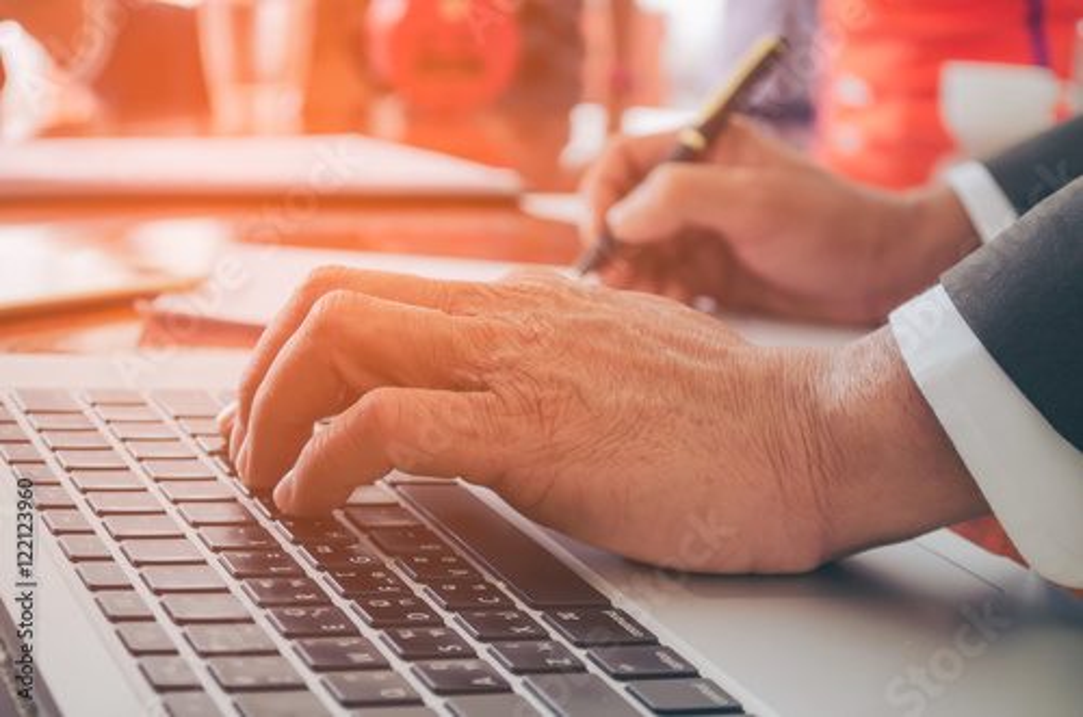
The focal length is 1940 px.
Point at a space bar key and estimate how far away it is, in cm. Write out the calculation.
Pixel: (503, 546)
Opposite edges: (408, 484), (607, 605)
Span in pixels = sqrt((607 - 408)^2 + (605 - 484)^2) = 233 px
Actual span ≈ 6.5 cm
Depth = focal length * actual span / span in pixels = 1940 * 6.5 / 233 = 54.1 cm
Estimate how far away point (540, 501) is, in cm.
55.5
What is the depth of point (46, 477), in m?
0.56
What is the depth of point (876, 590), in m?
0.55
